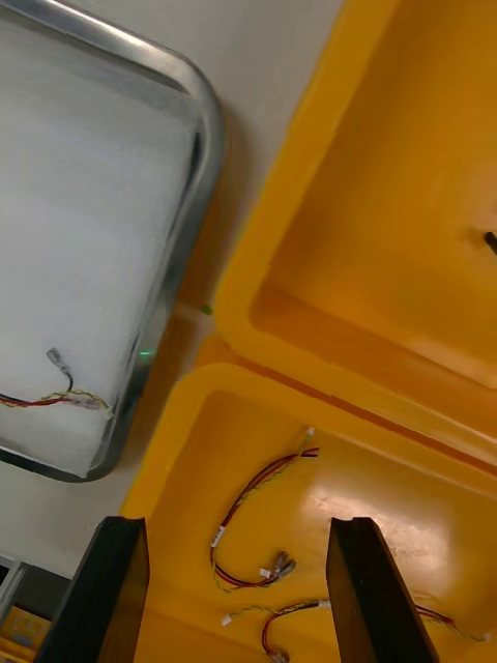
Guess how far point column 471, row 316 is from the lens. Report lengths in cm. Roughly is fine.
Estimated at 24 cm.
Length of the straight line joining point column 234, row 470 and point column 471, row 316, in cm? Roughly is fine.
roughly 18 cm
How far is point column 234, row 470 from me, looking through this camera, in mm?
291 mm from the camera.
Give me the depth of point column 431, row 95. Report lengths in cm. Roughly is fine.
Approximately 20 cm.
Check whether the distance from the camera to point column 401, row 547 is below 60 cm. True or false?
true
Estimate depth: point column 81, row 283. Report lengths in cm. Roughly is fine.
24 cm.
